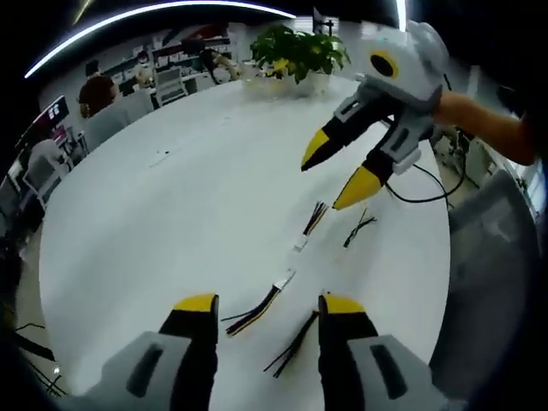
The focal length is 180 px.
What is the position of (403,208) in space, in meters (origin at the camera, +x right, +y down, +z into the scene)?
(0.214, -0.005, 0.237)

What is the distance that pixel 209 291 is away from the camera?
16.8 cm

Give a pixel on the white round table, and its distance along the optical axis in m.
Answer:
(171,198), 0.257 m

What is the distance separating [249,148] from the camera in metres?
0.342

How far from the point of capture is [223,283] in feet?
0.572

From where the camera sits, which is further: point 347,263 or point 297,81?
point 297,81

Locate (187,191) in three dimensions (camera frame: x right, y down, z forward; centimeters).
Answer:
(-13.6, -3.3, 26.5)

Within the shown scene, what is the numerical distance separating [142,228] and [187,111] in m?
0.555

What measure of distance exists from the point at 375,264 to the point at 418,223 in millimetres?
123

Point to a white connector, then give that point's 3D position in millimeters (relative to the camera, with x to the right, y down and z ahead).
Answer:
(282, 280), at (11, 70, 175)

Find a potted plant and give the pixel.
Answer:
[299, 53]

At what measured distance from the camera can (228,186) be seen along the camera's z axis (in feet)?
0.887

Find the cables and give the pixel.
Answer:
(292,344)

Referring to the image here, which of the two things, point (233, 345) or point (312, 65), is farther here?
point (312, 65)

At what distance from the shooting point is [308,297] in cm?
16.4

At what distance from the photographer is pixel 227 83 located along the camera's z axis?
0.950m

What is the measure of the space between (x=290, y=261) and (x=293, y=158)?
0.195 meters

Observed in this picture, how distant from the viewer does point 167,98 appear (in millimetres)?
2320

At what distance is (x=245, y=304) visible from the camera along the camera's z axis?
16.1cm

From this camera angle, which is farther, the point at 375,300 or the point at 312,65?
the point at 312,65

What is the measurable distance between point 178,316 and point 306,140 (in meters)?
0.374
